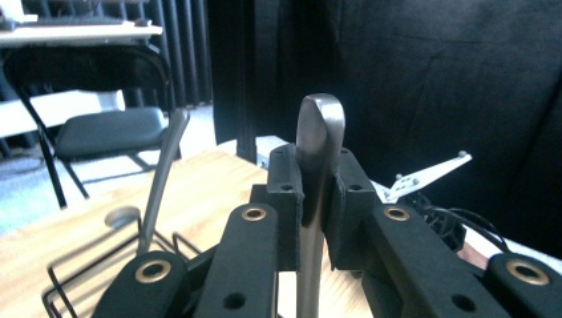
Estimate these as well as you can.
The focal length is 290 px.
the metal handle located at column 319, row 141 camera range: 83mm
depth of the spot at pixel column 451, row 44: 946mm
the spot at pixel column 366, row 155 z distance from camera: 1290mm
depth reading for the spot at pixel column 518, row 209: 958mm
